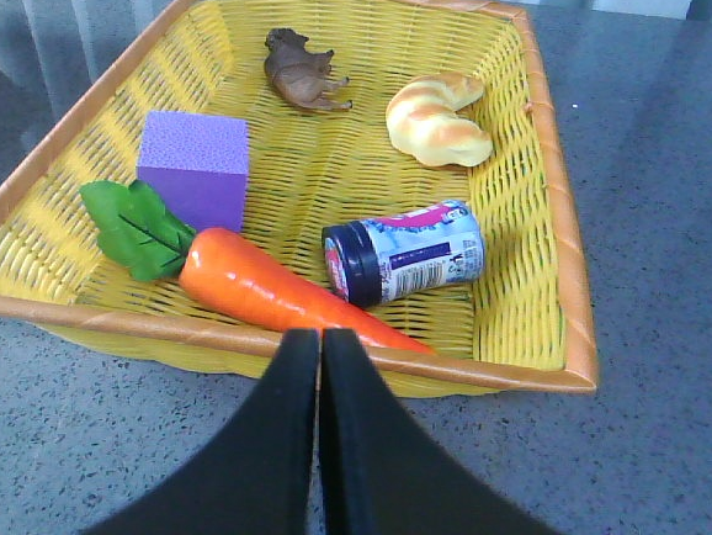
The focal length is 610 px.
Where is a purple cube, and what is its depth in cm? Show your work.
Location: (192, 159)
Edges: (137, 166), (247, 176)
Span in the image = √((247 - 137)² + (176 - 166)²) = 110 px
Physical span ≈ 5.9 cm
Depth = focal length · physical span / span in the image = 610 · 5.9 / 110 = 32.7 cm
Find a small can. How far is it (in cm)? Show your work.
Location: (387, 258)
Edges: (327, 271), (481, 236)
Span in the image = √((481 - 327)² + (271 - 236)²) = 158 px
Physical span ≈ 8.6 cm
Depth = focal length · physical span / span in the image = 610 · 8.6 / 158 = 33.2 cm
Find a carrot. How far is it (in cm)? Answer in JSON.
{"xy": [228, 273], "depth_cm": 31.1}
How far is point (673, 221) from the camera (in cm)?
42.2
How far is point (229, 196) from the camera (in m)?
0.347
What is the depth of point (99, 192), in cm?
31.0
